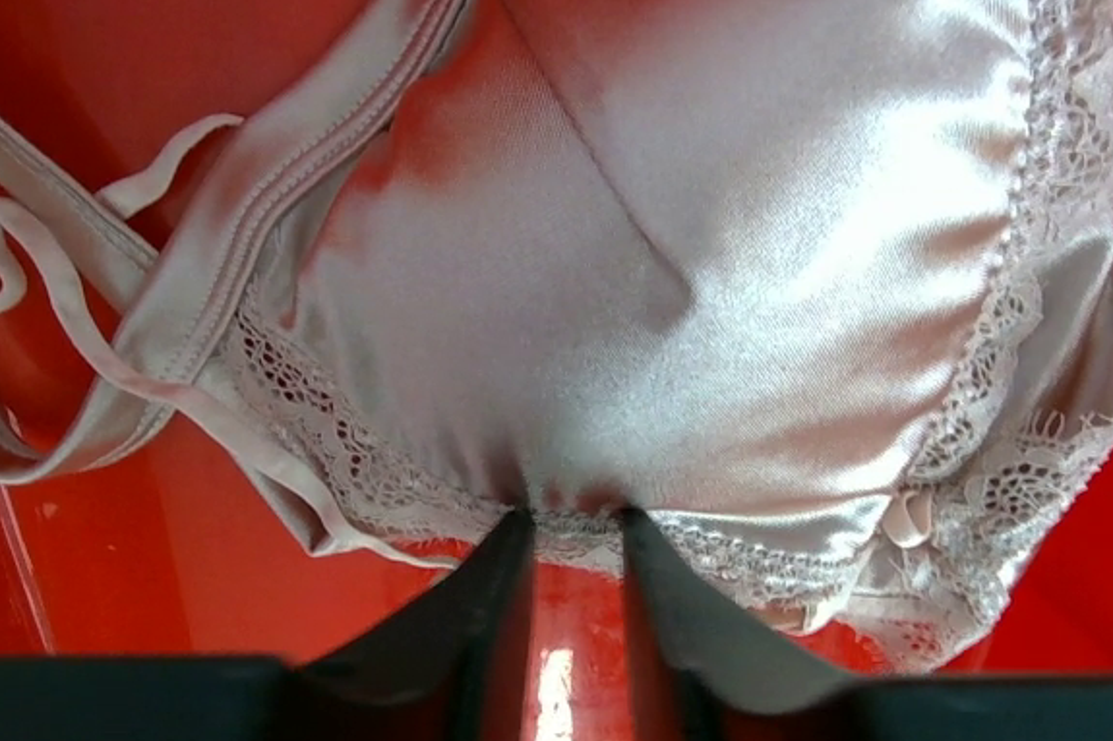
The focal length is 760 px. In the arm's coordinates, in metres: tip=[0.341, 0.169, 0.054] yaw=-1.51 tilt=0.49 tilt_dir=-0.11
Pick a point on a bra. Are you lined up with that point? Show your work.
Bra: pixel (782, 260)
Where the gripper would land: (576, 531)
Error right in the image ≈ 0.029 m
Error up in the image ≈ 0.056 m
Image right, in the arm's axes = (cos(yaw), sin(yaw)) = (cos(-1.51), sin(-1.51)) = (0.061, -0.998)
Image up, in the arm's axes = (-sin(yaw), cos(yaw)) = (0.998, 0.061)
Move = error right · image right + error up · image up = 0.029 · (0.061, -0.998) + 0.056 · (0.998, 0.061) = (0.058, -0.026) m
Goal = tip + move = (0.341, 0.169) + (0.058, -0.026) = (0.399, 0.143) m
Length of the move = √(0.058² + (-0.026)²) = 0.064 m
Lined up (within 0.02 m)? 0.064 ≥ 0.02, so no
